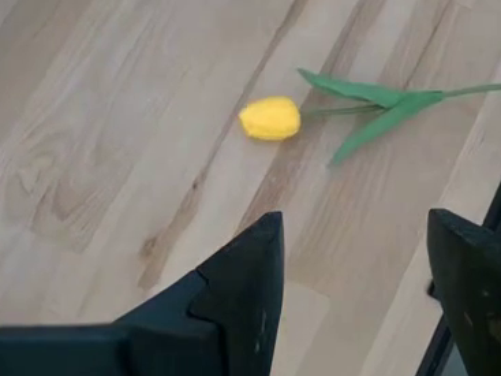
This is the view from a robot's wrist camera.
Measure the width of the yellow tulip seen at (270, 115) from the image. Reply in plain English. Looks like 4.3 cm.
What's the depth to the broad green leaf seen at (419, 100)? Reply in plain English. It's 38.0 cm away.
